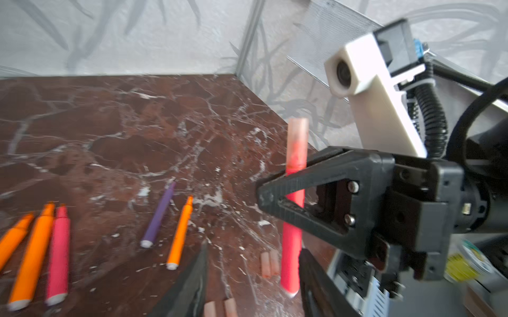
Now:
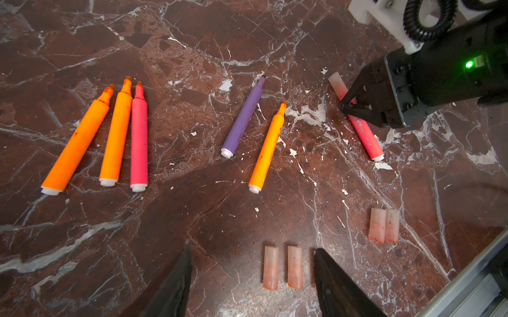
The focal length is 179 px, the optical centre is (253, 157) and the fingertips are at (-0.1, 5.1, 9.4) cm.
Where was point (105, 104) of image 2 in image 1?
[22, 230]
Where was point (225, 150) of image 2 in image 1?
[145, 241]
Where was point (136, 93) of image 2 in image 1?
[59, 213]
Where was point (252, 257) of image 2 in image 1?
out of view
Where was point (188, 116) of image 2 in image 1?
[110, 222]
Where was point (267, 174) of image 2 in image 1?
[182, 251]
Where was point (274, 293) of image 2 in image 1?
out of view
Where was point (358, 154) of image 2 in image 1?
[247, 219]
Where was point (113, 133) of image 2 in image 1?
[30, 255]
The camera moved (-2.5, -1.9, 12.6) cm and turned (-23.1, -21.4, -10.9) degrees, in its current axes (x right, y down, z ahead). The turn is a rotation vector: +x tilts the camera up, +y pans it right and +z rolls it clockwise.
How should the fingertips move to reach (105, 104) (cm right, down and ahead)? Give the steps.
In image 1: (22, 230)
Lens distortion: small
Without the rotation = (22, 230) rotated by (23.1, 21.4, 10.9) degrees = (149, 119)
Shift in x = 149 - 105 = 44 px
Pixels from centre = 149 - 253 = -104 px
Depth = (focal length * move right - pixels from centre * move ahead) / shift = (179 * (-2.5) - (-104) * 12.6) / 44 = (-447.5 - (-1310.4)) / 44 = 862.9 / 44 = 19.6 cm
Right of the camera ~ -16.3 cm
Down from the camera ~ -5.5 cm
Offset = (right, down, depth) - fingertips = (-16.3, -5.5, 19.6) - (-0.1, 5.1, 9.4) = (-16.2, -10.6, 10.2) cm
Between the fingers? no
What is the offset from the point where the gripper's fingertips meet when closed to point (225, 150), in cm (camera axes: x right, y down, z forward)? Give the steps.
In image 1: (145, 241)
Lens distortion: small
Without the rotation = (145, 241) rotated by (23.1, 21.4, 10.9) degrees = (222, 146)
Shift in y = 146 - 150 = -4 px, too small to triangulate
Estimated depth ~ 20.6 cm
Right of the camera = (x - centre x) * depth / focal length = (225 - 253) * 20.6 / 179 = -3.2 cm
Down from the camera = (y - centre y) * depth / focal length = (150 - 157) * 20.6 / 179 = -0.8 cm
Offset = (right, down, depth) - fingertips = (-3.2, -0.8, 20.6) - (-0.1, 5.1, 9.4) = (-3.1, -5.9, 11.2) cm
Between the fingers? no
